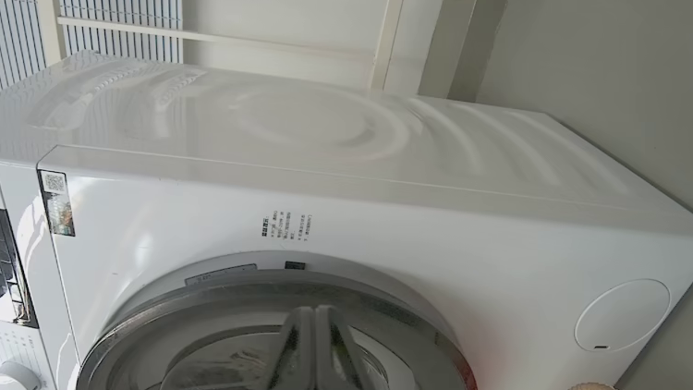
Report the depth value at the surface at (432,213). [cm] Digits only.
43
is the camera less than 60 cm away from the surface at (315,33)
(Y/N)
N.
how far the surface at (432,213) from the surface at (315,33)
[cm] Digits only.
87
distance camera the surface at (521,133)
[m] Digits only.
0.69
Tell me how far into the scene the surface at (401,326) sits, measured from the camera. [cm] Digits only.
43
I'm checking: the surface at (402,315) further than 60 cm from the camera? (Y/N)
N.
